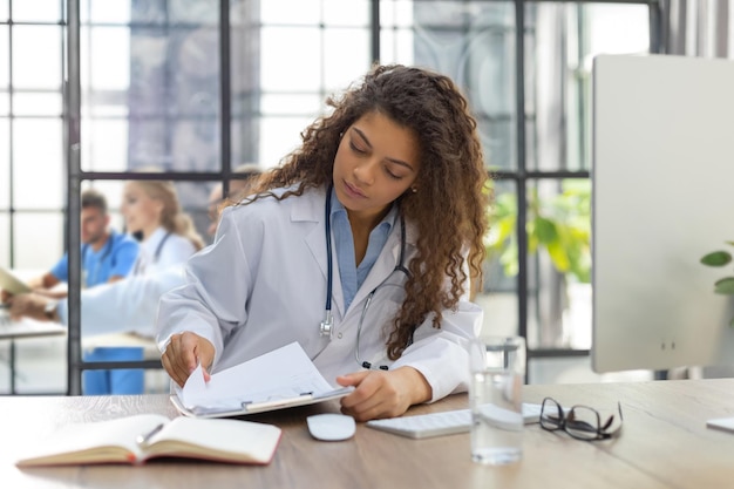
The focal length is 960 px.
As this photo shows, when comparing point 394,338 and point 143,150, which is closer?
point 394,338

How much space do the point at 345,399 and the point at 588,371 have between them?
2.84 meters

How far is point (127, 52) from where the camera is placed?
153 inches

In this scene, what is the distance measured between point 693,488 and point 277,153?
2959 mm

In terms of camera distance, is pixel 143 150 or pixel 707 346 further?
pixel 143 150

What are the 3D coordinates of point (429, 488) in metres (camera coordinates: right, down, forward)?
(0.08, 0.31, 1.20)

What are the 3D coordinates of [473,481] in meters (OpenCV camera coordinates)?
(0.14, 0.30, 1.23)

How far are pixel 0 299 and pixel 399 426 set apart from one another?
279cm

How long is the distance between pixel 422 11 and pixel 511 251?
1.10 metres

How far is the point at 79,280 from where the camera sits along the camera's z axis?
12.7 ft

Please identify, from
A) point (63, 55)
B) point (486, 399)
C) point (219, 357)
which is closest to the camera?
point (486, 399)

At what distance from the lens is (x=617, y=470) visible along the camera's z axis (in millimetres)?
1299

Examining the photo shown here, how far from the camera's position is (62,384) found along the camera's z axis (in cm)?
391

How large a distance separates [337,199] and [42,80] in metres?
2.16

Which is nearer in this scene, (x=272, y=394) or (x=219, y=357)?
(x=272, y=394)

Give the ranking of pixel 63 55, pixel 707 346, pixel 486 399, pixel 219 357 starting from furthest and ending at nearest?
pixel 63 55 → pixel 219 357 → pixel 707 346 → pixel 486 399

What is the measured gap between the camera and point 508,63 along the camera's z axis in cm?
414

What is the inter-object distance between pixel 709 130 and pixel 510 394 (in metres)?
0.55

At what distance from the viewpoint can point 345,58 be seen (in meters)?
4.06

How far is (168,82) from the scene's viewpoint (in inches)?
154

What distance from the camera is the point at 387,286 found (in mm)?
2172

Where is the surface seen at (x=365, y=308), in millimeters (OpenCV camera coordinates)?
(-4, 142, 2104)

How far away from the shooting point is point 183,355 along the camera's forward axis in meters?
1.74
